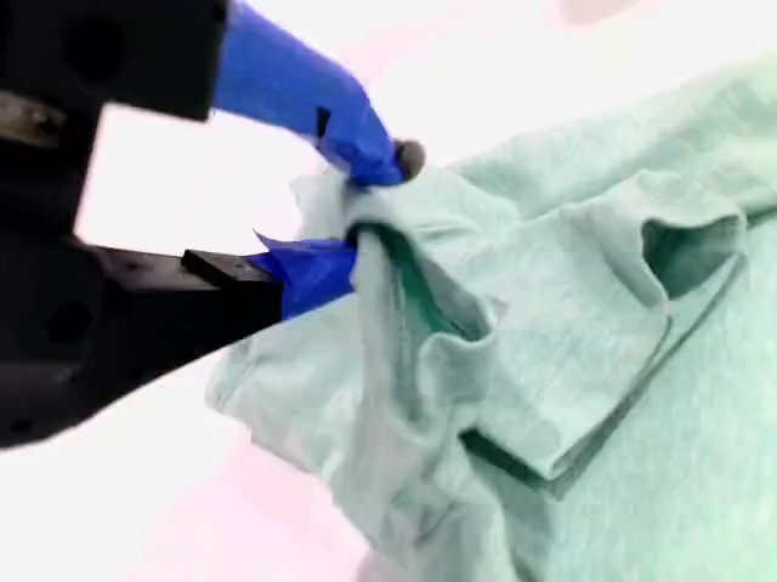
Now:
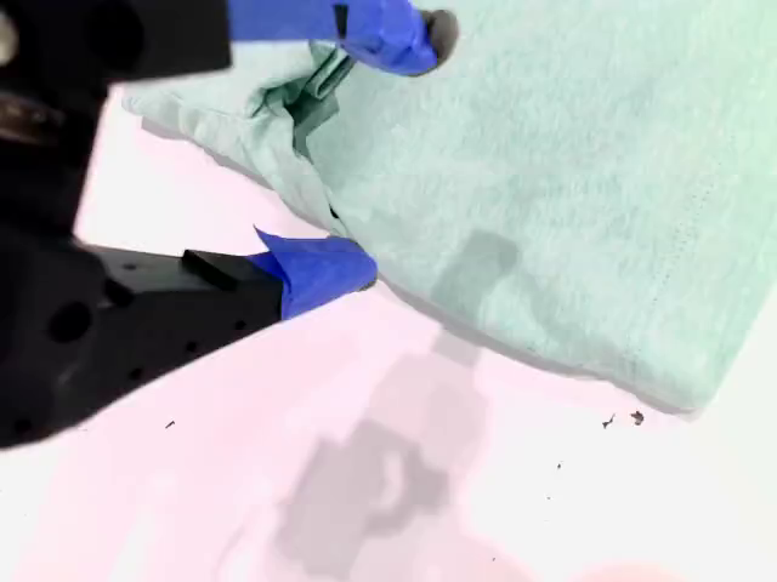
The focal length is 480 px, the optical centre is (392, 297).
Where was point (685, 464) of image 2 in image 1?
out of view
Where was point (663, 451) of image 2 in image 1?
out of view
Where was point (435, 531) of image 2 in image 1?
out of view
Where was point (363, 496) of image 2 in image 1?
out of view
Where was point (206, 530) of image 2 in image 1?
out of view
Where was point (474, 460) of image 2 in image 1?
out of view
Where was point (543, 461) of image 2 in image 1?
out of view
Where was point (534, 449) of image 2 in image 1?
out of view
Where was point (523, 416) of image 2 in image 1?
out of view
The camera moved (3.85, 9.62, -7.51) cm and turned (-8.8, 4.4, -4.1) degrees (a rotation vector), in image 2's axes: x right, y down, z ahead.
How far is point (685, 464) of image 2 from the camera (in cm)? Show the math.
Match in image 1: out of view, so can't triangulate
Depth by eye ≈ 9.0 cm
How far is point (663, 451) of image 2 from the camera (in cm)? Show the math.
Match in image 1: out of view, so can't triangulate
Depth by eye ≈ 9.2 cm
